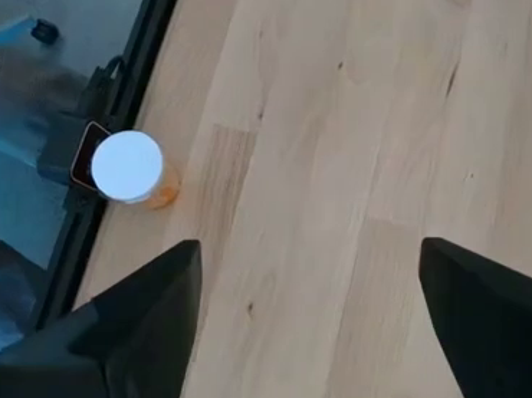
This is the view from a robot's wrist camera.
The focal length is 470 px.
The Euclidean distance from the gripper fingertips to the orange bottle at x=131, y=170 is 21 centimetres.
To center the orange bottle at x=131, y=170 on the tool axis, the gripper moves 10 centimetres left and 4 centimetres down.
